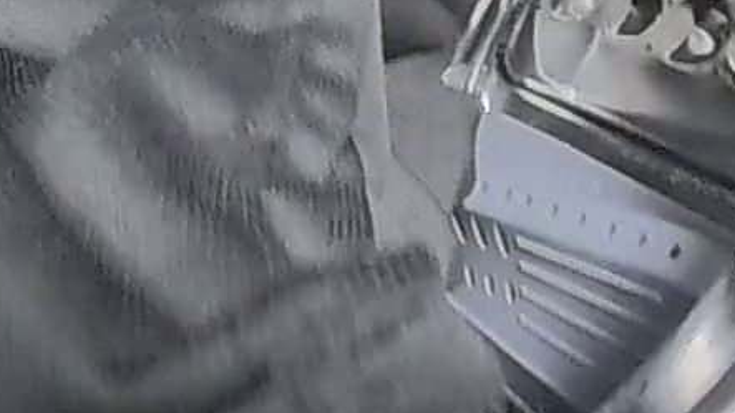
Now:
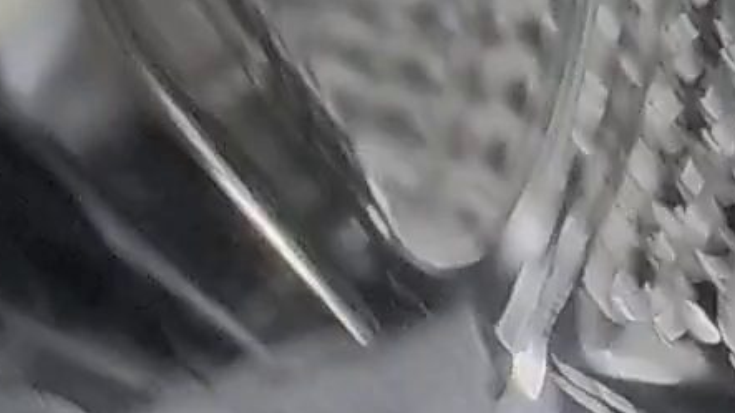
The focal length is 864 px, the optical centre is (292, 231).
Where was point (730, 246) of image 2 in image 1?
out of view
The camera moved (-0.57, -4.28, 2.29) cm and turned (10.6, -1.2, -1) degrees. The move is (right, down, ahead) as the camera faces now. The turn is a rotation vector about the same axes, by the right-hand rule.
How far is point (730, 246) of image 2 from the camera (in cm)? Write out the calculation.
Same point in image 1: out of view, so can't triangulate
Depth ~ 25.6 cm
